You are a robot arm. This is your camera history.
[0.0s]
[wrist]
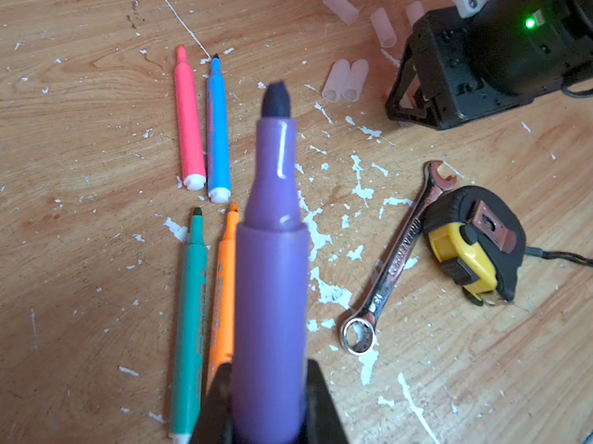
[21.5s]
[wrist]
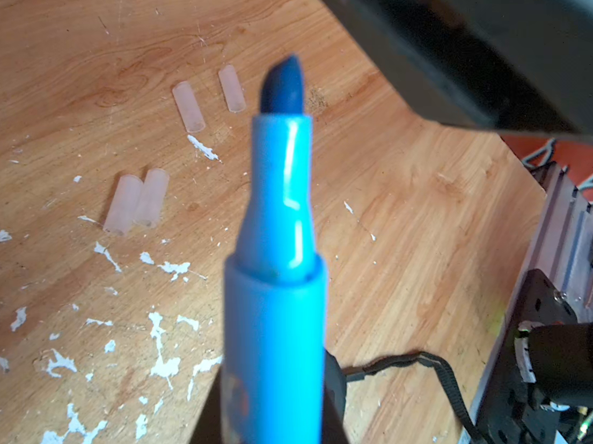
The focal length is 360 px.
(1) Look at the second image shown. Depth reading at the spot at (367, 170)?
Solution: around 360 mm
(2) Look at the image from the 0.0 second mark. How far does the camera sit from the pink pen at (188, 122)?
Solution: around 252 mm
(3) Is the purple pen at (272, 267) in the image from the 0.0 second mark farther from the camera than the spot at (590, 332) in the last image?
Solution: no
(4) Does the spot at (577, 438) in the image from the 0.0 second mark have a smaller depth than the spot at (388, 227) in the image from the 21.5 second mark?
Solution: yes
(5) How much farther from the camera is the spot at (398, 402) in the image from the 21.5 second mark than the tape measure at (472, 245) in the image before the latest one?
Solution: 47 mm
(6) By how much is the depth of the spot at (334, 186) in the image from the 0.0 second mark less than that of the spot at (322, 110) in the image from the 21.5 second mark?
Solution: 73 mm
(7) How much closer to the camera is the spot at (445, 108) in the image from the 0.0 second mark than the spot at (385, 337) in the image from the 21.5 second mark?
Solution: 85 mm
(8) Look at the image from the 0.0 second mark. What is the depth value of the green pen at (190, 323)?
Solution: around 210 mm
